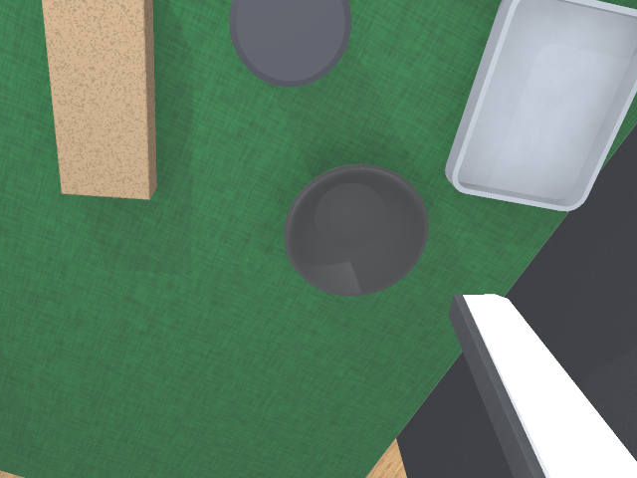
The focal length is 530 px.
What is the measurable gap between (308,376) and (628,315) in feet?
1.29

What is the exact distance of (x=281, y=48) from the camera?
0.939 ft

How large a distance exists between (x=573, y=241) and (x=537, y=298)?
3.75 inches

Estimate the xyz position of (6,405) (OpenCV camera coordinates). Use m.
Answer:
(-0.320, 0.171, 0.526)

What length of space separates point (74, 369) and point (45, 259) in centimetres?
12.4

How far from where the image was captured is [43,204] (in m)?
0.44

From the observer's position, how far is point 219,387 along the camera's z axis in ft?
1.76

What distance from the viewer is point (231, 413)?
0.55 m

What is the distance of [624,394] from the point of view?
0.61 meters

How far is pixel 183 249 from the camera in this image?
0.47m

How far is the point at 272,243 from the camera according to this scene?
18.54 inches

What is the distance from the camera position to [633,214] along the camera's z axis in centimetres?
70.2

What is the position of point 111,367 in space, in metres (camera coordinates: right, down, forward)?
(-0.205, 0.128, 0.516)

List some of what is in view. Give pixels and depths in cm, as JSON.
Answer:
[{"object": "tray", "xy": [549, 100], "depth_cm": 43.3}, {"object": "bowl", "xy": [355, 230], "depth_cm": 46.8}, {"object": "can", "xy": [290, 38], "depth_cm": 28.4}, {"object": "box", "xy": [103, 96], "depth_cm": 37.5}]
